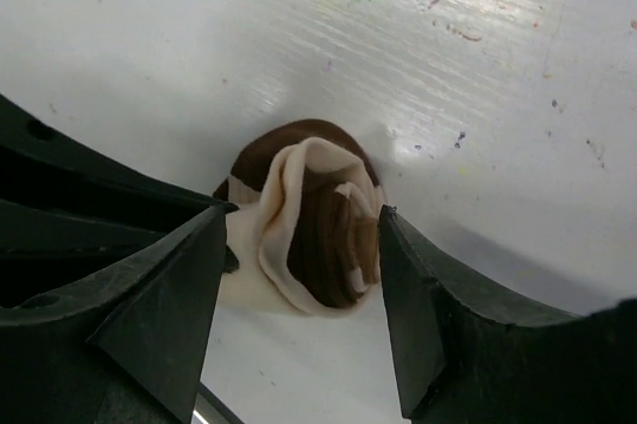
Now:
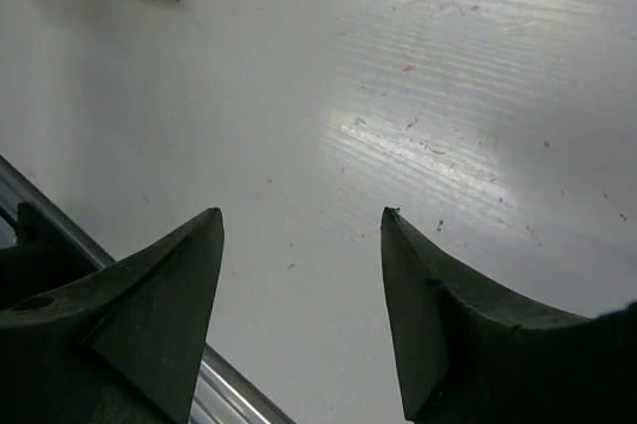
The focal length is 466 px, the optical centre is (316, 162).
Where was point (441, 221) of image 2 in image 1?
[462, 134]
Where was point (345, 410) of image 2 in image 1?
[292, 386]
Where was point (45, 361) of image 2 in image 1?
on the gripper
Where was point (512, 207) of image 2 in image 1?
[569, 113]
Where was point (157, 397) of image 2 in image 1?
on the gripper
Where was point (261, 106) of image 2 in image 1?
out of view
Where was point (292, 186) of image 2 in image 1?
[255, 88]
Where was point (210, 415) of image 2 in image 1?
hidden
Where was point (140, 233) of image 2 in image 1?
hidden
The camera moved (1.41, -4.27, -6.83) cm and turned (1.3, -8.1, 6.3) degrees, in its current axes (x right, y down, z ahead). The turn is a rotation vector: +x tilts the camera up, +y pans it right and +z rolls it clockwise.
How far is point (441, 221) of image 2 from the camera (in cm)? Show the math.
In image 1: (462, 134)
Lens distortion: small
With the camera's turn undone = (462, 134) rotated by (-1.3, 8.1, -6.3) degrees = (534, 123)
Parallax in y = 123 − 221 = -98 px
Pixels from centre = 123 − 162 = -39 px
Depth = (focal length × move down − pixels from centre × move ahead) ÷ parallax = (466 × (-4.27) − (-39) × (-6.83)) ÷ (-98) = (-1989.82 − 266.37) ÷ (-98) = -2256.19 ÷ (-98) = 23.0 cm
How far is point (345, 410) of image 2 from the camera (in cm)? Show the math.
In image 1: (292, 386)
Lens distortion: small
With the camera's turn undone = (292, 386) rotated by (-1.3, 8.1, -6.3) degrees = (384, 398)
Parallax in x = 384 − 345 = 39 px
Pixels from centre = 384 − 316 = 68 px
Depth = (focal length × move right − pixels from centre × move ahead) ÷ parallax = (466 × 1.41 − 68 × (-6.83)) ÷ 39 = (657.06 − (-464.44)) ÷ 39 = 1121.5 ÷ 39 = 28.8 cm
